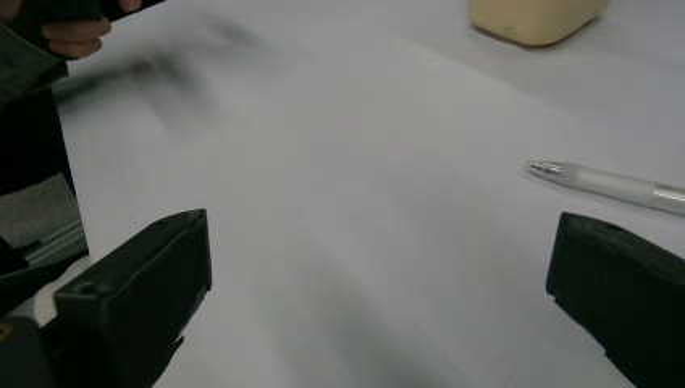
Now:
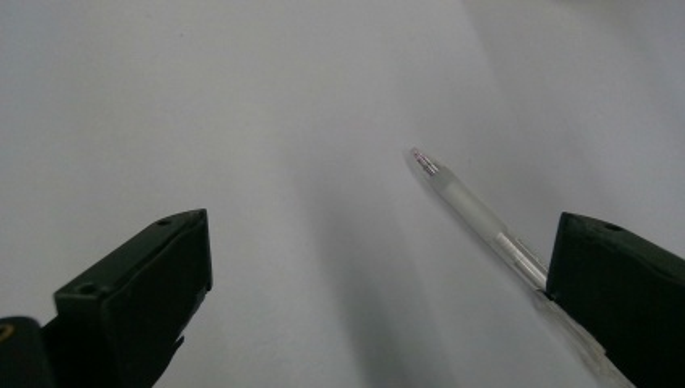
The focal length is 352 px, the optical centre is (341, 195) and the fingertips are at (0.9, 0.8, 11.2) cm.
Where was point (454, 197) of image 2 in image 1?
[588, 182]
